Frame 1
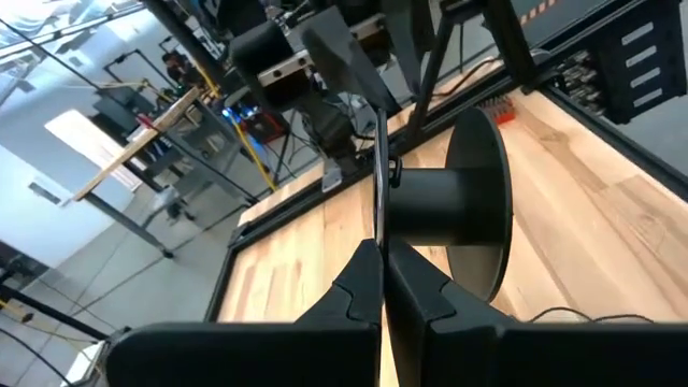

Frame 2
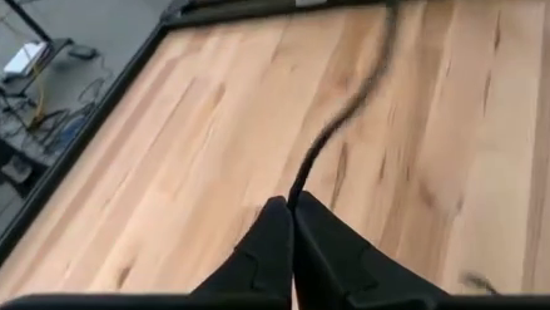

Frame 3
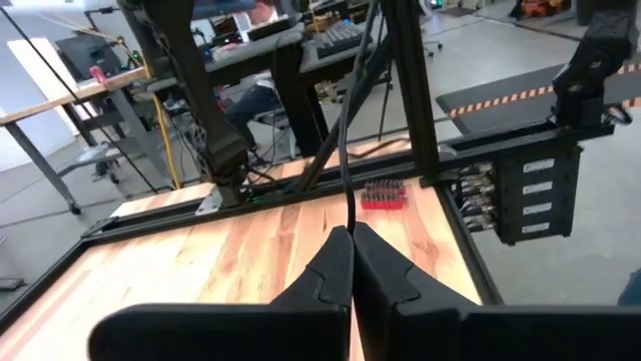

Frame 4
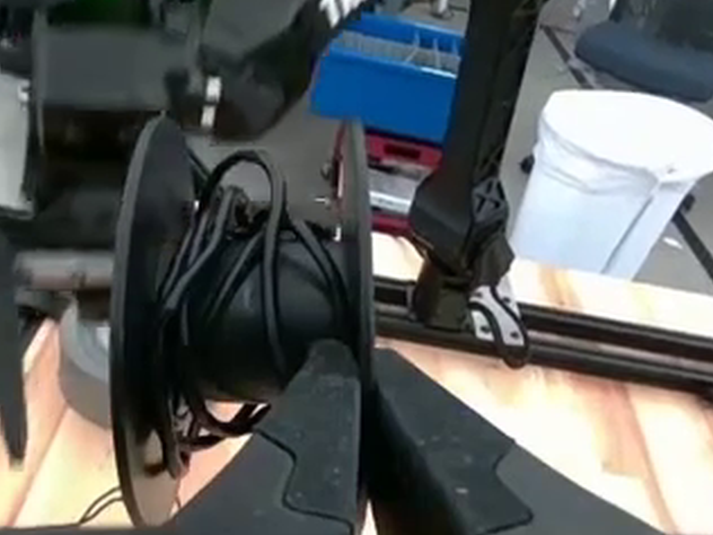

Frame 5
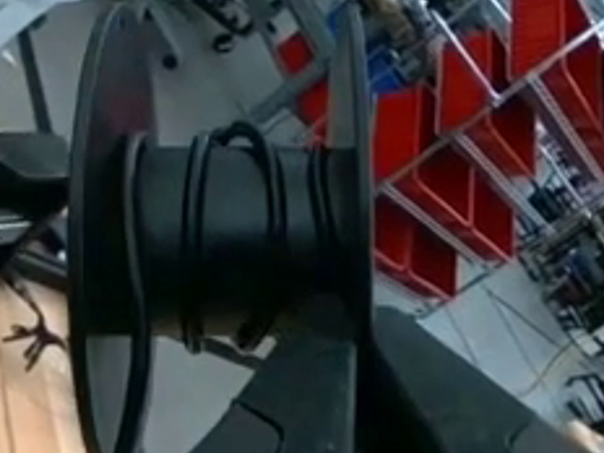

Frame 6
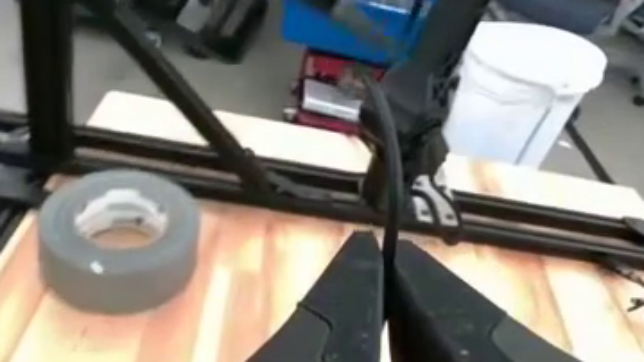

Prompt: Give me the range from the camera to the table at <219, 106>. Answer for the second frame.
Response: 54.7cm

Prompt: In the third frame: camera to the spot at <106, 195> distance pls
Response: 317.5cm

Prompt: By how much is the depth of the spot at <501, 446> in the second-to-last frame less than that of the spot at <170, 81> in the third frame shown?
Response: 82.7cm

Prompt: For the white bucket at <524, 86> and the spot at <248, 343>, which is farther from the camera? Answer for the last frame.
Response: the white bucket at <524, 86>

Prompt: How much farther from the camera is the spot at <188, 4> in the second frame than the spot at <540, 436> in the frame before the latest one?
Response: 67.1cm

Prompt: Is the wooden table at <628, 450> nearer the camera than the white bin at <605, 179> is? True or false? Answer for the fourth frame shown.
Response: true

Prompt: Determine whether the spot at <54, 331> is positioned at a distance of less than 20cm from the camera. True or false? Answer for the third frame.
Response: false

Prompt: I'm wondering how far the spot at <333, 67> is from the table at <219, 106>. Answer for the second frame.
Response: 15.9cm

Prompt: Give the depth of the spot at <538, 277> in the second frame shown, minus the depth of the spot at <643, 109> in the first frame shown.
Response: -33.7cm

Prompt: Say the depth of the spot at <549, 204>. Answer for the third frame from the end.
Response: 189.8cm

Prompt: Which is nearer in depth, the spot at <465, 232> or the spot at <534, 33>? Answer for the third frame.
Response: the spot at <465, 232>

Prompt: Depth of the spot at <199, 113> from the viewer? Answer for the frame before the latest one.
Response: 368.7cm

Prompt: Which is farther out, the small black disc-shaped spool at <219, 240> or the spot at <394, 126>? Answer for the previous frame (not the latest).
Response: the spot at <394, 126>

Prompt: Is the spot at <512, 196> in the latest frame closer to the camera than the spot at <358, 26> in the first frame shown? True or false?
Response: false

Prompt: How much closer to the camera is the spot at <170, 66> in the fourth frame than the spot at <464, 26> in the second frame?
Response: 20.9cm

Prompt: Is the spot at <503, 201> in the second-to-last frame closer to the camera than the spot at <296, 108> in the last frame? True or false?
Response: false

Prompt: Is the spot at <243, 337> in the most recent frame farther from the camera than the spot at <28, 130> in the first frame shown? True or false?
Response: false

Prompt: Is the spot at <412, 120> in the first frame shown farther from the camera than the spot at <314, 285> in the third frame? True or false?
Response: true

